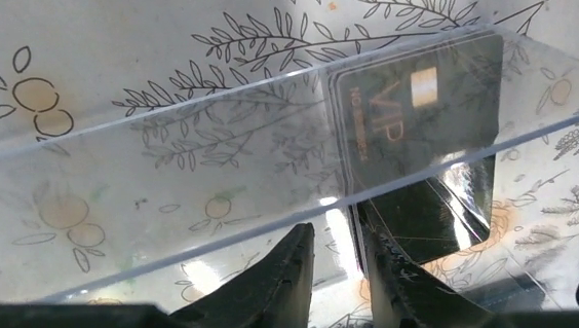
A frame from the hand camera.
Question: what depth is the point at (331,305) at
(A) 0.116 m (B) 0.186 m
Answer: B

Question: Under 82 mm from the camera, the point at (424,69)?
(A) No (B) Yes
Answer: A

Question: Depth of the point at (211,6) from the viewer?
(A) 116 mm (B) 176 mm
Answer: A

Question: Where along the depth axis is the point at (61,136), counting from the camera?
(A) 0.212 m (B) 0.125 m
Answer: B

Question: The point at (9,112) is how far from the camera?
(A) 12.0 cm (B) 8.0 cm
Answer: A

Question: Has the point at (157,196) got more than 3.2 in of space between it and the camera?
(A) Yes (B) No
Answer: A

